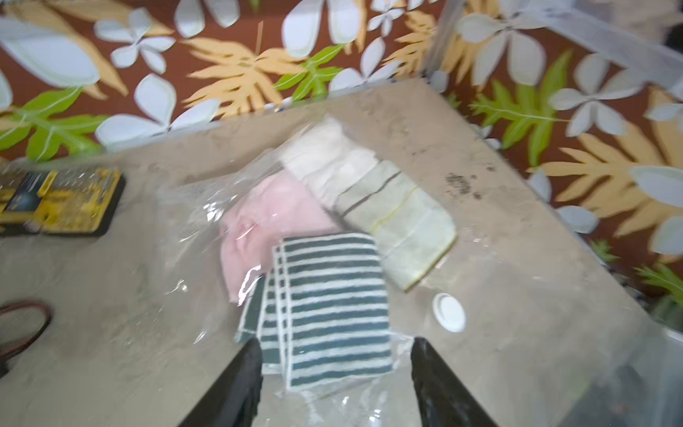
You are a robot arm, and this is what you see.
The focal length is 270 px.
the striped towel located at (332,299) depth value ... 36.5 centimetres
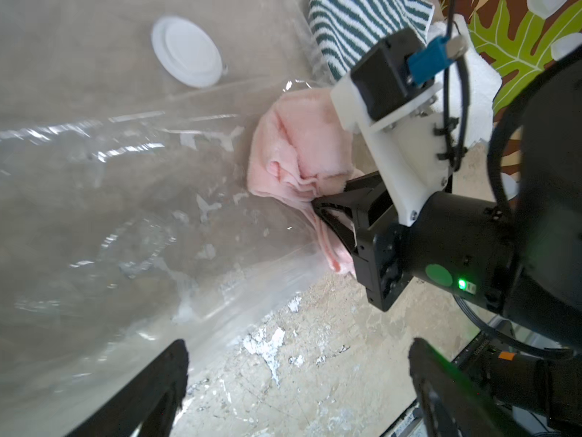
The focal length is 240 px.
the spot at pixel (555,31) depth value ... 42.6 centimetres
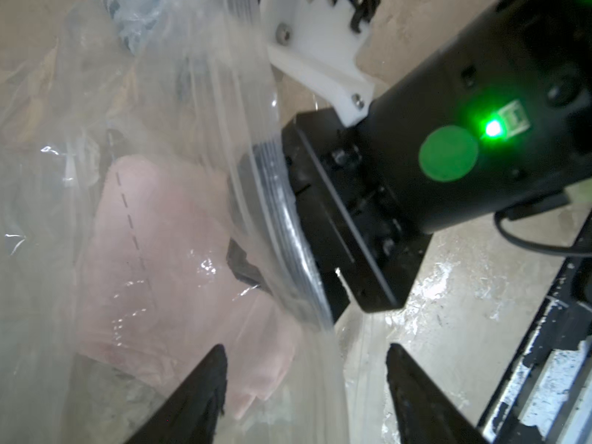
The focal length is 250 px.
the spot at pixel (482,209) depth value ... 7.4 centimetres
